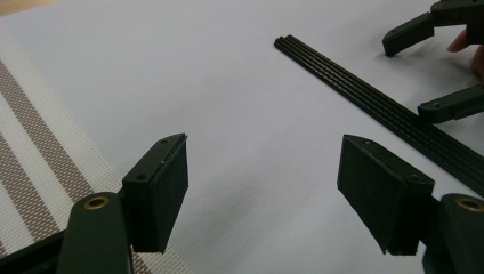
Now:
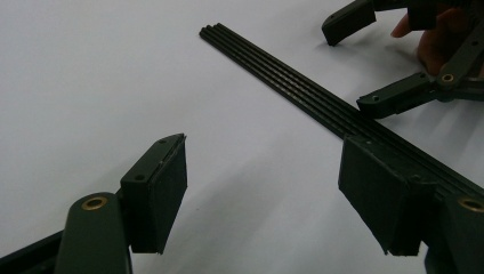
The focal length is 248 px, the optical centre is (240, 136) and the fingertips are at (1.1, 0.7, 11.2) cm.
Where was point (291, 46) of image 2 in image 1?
[353, 55]
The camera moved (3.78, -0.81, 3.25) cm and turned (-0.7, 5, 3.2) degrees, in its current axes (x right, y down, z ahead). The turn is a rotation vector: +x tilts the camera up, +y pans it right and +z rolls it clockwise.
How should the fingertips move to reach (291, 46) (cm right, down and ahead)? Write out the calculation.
Match in image 1: (353, 55)
Lens distortion: small
With the camera's turn undone = (353, 55) rotated by (0.7, -5, -3.2) degrees = (324, 49)
Disparity in x = 324 − 291 = 33 px
Pixels from centre = 324 − 240 = 84 px
Depth = (focal length × move right − pixels from centre × move ahead) ÷ disparity = (248 × 3.78 − 84 × 3.25) ÷ 33 = (937.44 − 273) ÷ 33 = 664.44 ÷ 33 = 20.1 cm
Right of the camera = (x − centre x) × depth ÷ focal length = (291 − 240) × 20.1 ÷ 248 = 4.1 cm
Down from the camera = (y − centre y) × depth ÷ focal length = (46 − 136) × 20.1 ÷ 248 = -7.3 cm
From the fingertips = (right, down, depth) − fingertips = (4.1, -7.3, 20.1) − (1.1, 0.7, 11.2) = (3.0, -8.0, 8.9) cm
Between the fingers? no
